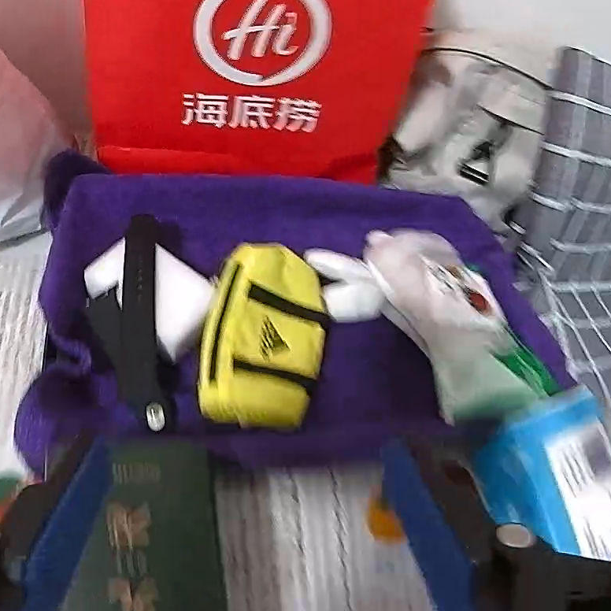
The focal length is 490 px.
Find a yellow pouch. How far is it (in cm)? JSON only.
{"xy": [260, 346], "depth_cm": 28.7}
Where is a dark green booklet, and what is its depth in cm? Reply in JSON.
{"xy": [149, 570], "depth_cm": 18.1}
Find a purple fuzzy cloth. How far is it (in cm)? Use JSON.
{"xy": [335, 405], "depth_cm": 30.0}
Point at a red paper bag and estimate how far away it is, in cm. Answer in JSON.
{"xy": [256, 19], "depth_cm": 26.3}
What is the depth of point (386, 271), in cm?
31.2
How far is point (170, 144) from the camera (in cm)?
34.3
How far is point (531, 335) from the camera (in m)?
0.33
